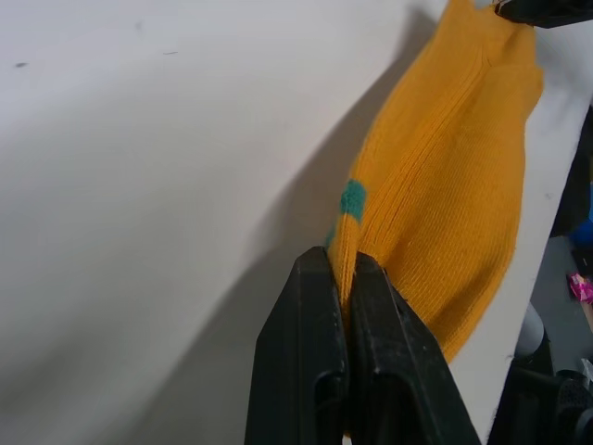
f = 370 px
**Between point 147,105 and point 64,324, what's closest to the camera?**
Point 64,324 sits closer.

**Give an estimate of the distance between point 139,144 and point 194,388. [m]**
Roughly 0.06 m in a straight line.

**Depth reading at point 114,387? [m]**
Somewhere near 0.07 m.

